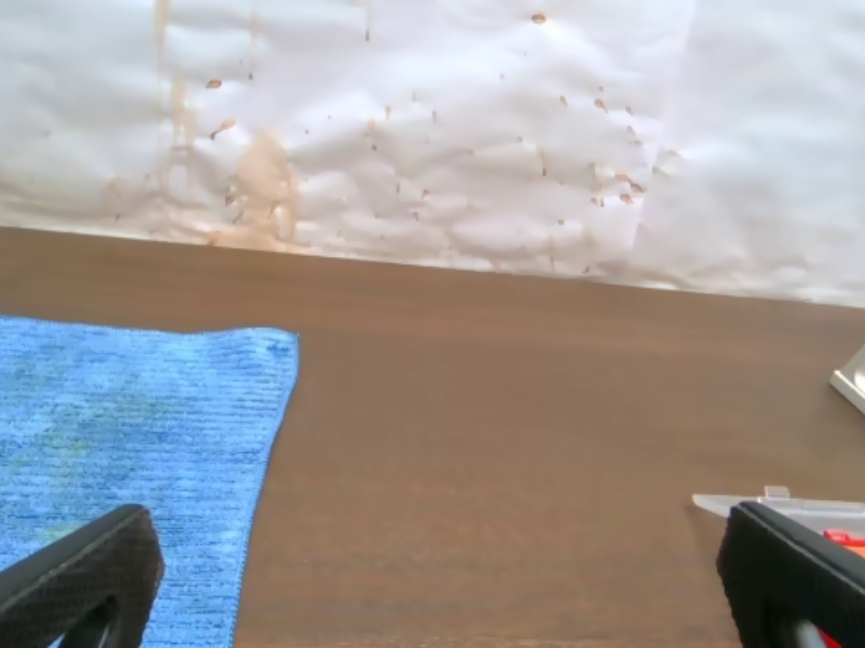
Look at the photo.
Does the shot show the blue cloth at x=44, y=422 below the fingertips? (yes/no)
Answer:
no
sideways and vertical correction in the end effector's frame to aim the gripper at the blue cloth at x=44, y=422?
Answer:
0.242 meters to the left, then 0.133 meters down
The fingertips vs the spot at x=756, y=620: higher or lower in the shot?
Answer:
higher
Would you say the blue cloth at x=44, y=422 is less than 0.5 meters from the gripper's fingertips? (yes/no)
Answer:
yes
